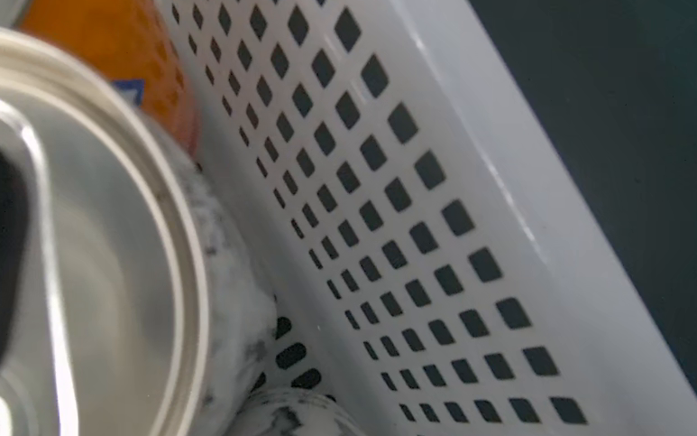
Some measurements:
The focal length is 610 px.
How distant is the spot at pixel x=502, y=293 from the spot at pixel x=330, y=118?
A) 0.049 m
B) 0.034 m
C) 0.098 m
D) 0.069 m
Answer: A) 0.049 m
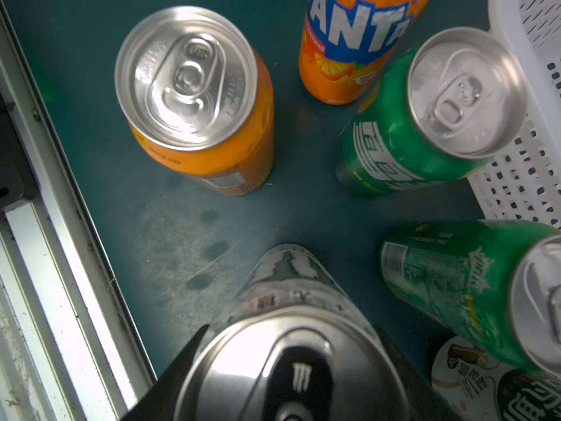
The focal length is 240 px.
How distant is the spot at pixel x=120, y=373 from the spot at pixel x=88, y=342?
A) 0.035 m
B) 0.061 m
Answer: A) 0.035 m
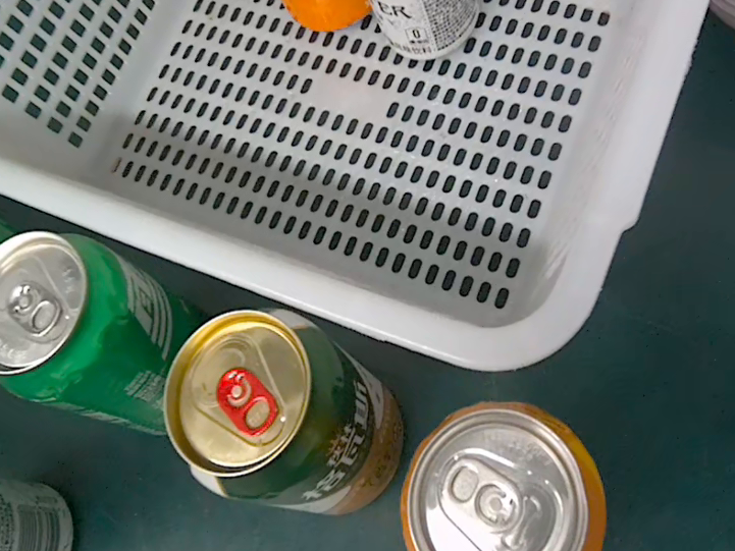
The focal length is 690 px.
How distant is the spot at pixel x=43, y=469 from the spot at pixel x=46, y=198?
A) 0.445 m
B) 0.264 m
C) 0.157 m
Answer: C) 0.157 m
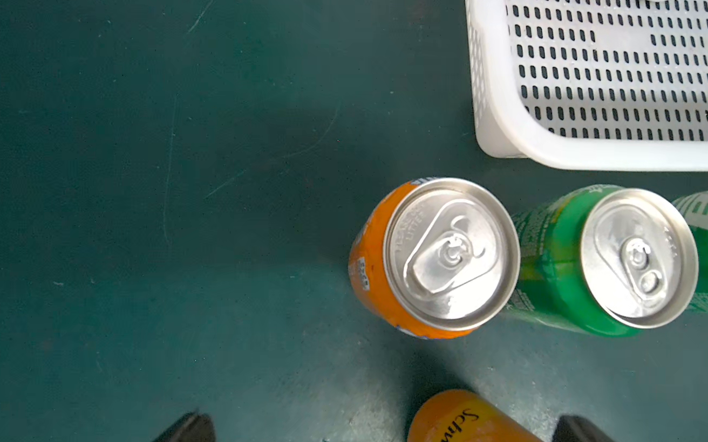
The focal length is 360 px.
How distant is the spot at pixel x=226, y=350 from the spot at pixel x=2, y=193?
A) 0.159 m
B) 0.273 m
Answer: A) 0.159 m
